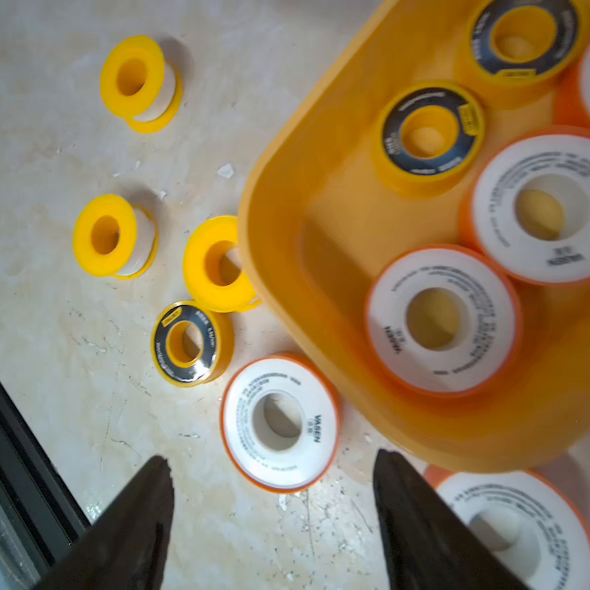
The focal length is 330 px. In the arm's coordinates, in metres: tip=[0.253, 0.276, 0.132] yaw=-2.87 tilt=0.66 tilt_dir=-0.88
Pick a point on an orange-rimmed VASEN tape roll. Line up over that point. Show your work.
Orange-rimmed VASEN tape roll: at (555, 214)
Where the gripper would land: (329, 405)
Offset right in the picture ≈ 0.117 m
Offset up in the picture ≈ 0.094 m
Picture right, in the arm's axes = (cos(yaw), sin(yaw)) = (cos(-2.87), sin(-2.87)) = (-0.963, -0.268)
Picture up, in the arm's axes = (-sin(yaw), cos(yaw)) = (0.268, -0.963)
Move = offset right × picture right + offset up × picture up = 0.117 × (-0.963, -0.268) + 0.094 × (0.268, -0.963) = (-0.087, -0.122) m
Goal = tip + move = (0.253, 0.276) + (-0.087, -0.122) = (0.166, 0.154) m
Distance to move = √((-0.087)² + (-0.122)²) = 0.150 m
Already lined up (within 0.02 m)? 0.150 ≥ 0.02, so no
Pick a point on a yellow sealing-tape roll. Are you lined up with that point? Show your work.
Yellow sealing-tape roll: at (115, 240)
Where the gripper would land: (329, 405)
Offset right in the picture ≈ -0.165 m
Offset up in the picture ≈ 0.104 m
Picture right, in the arm's axes = (cos(yaw), sin(yaw)) = (cos(-2.87), sin(-2.87)) = (-0.963, -0.268)
Picture up, in the arm's axes = (-sin(yaw), cos(yaw)) = (0.268, -0.963)
Move = offset right × picture right + offset up × picture up = -0.165 × (-0.963, -0.268) + 0.104 × (0.268, -0.963) = (0.187, -0.056) m
Goal = tip + move = (0.253, 0.276) + (0.187, -0.056) = (0.440, 0.220) m
Distance to move = √(0.187² + (-0.056)²) = 0.195 m
Lined up (within 0.02 m)? 0.195 ≥ 0.02, so no
